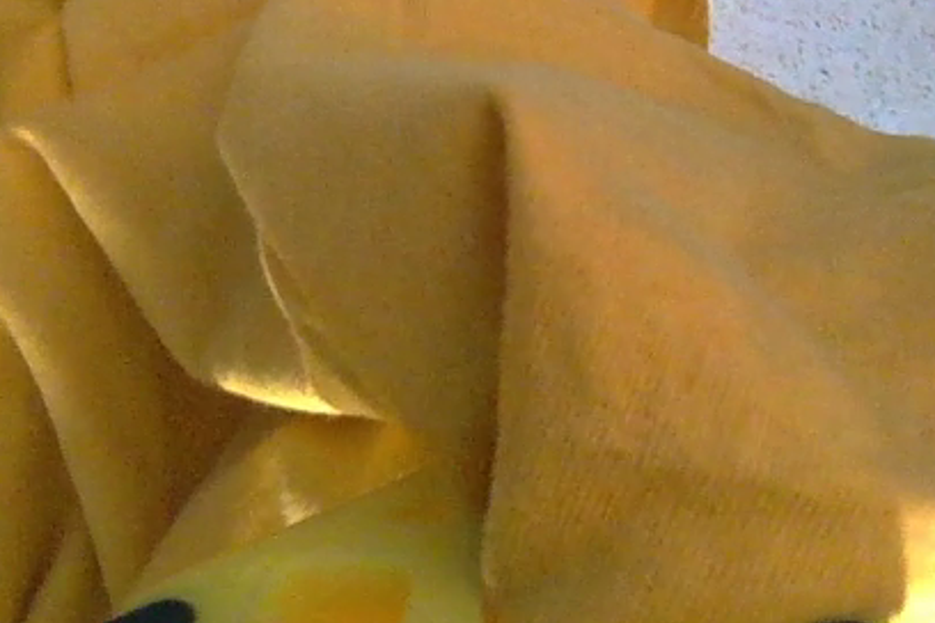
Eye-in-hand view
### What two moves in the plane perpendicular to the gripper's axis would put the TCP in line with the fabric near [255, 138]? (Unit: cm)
Left by 2.7 cm, up by 3.3 cm

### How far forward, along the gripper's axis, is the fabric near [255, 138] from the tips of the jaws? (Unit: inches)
0.9 in

